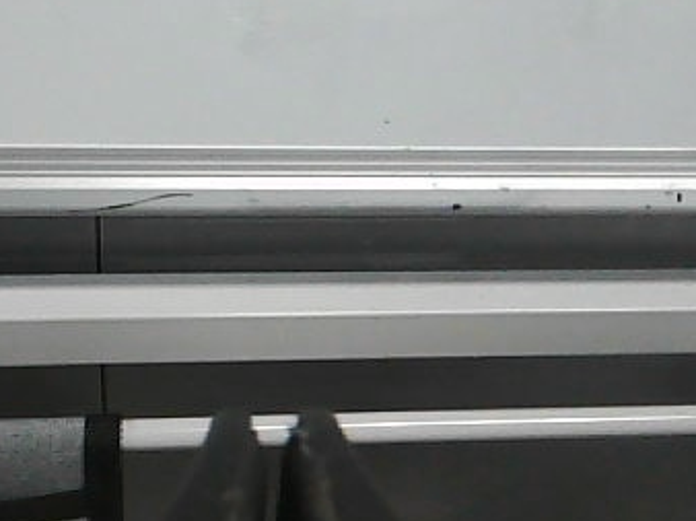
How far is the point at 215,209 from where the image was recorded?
0.886ft

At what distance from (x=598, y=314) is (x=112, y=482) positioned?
0.17 m

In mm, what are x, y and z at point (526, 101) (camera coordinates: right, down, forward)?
(47, -42, 269)

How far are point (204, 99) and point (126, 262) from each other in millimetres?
62

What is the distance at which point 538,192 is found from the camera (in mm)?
282

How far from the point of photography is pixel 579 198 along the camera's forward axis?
286mm

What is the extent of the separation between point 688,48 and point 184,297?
153mm

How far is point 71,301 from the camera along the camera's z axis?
0.943ft

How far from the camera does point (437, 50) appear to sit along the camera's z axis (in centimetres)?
25.5

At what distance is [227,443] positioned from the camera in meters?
0.10

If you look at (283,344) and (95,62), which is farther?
(283,344)

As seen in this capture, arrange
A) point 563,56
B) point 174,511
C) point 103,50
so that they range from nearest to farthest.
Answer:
point 174,511, point 103,50, point 563,56

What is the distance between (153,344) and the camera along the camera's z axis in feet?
0.98

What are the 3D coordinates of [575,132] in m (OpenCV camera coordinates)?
(0.061, -0.035, 0.278)

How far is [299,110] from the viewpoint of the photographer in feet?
0.85

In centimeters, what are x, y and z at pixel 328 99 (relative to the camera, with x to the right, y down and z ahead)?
(-0.5, -4.1, 25.9)

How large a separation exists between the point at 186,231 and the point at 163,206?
0.050 ft

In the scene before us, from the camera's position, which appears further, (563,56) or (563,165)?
(563,165)

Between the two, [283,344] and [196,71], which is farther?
[283,344]

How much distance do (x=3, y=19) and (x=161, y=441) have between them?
6.11 inches

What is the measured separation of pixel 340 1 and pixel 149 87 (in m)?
0.05

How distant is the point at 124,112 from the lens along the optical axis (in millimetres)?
252

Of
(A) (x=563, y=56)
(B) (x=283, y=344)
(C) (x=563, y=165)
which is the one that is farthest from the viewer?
(B) (x=283, y=344)
